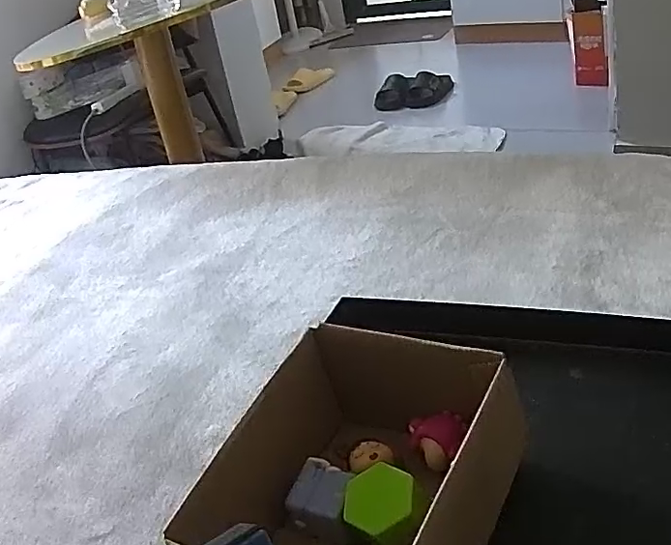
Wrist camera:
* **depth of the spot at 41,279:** 94.6 centimetres
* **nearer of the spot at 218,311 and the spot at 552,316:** the spot at 552,316
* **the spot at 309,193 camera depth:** 95.4 centimetres
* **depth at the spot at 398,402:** 50.4 centimetres
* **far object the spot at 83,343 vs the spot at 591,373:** the spot at 83,343
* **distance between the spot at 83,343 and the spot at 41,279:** 22.7 centimetres
